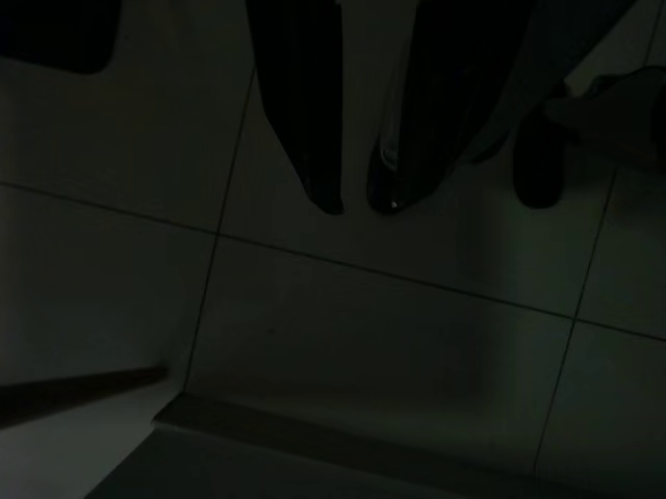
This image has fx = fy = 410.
Between the spot at pixel (449, 167) and the spot at pixel (346, 432), the greater distance from the camera belongs to the spot at pixel (346, 432).
Between the spot at pixel (531, 332) and the spot at pixel (346, 432), the distance is 13.1 in.
Seen from the camera, the spot at pixel (247, 271) lies at a depth of 25.6 in.
The spot at pixel (247, 271) lies at a distance from the spot at pixel (449, 167) of about 23.3 in.
The vector from the spot at pixel (521, 460) to the spot at pixel (209, 345) has a length of 21.2 in.
Relative to the camera, the spot at pixel (531, 332) sits at a depth of 25.4 in.
